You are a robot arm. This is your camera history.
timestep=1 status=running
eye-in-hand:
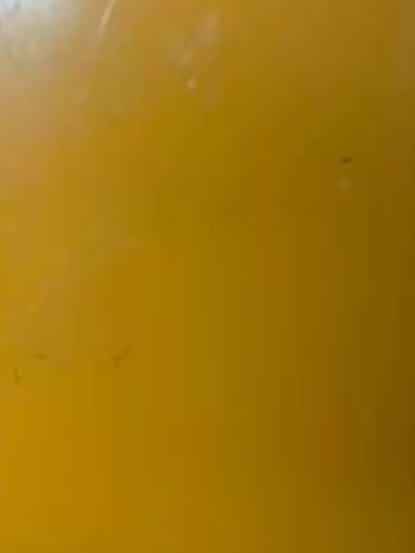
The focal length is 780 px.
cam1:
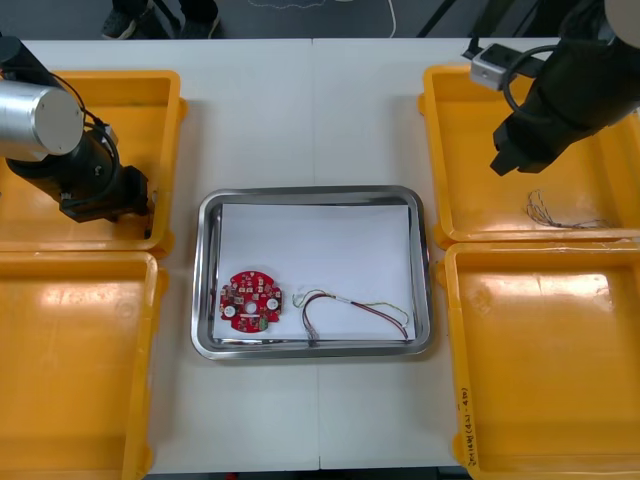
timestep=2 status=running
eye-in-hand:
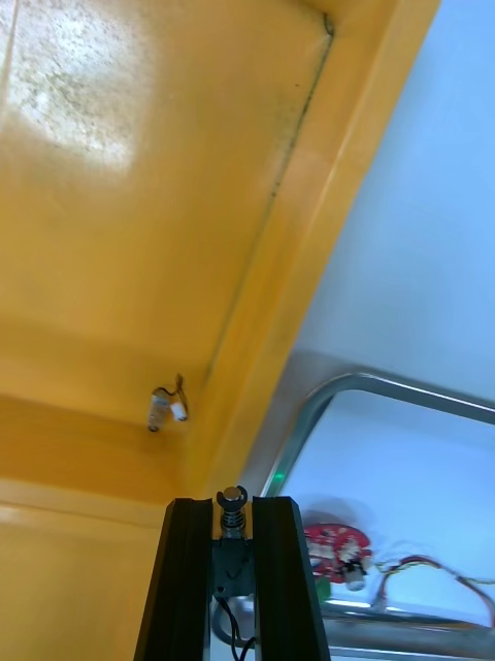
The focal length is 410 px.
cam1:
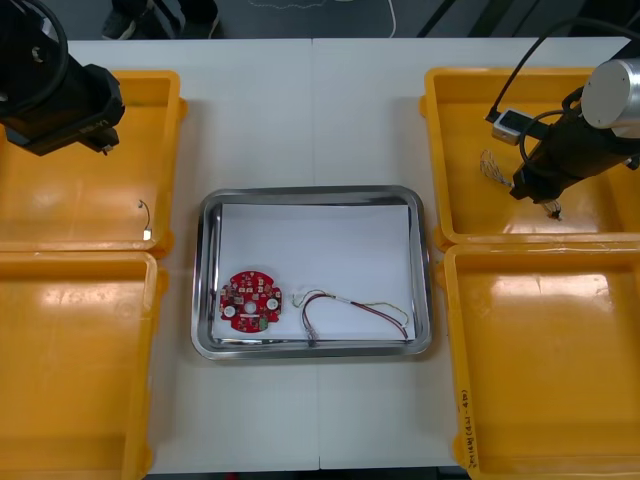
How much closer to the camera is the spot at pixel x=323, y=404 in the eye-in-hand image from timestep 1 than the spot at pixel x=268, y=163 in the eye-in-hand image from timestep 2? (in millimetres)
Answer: 155 mm
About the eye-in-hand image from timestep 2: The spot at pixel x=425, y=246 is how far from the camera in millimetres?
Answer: approx. 269 mm
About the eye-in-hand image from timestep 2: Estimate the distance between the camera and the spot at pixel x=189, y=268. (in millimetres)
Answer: approx. 249 mm
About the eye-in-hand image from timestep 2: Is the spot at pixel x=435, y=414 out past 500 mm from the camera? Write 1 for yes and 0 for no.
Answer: 0
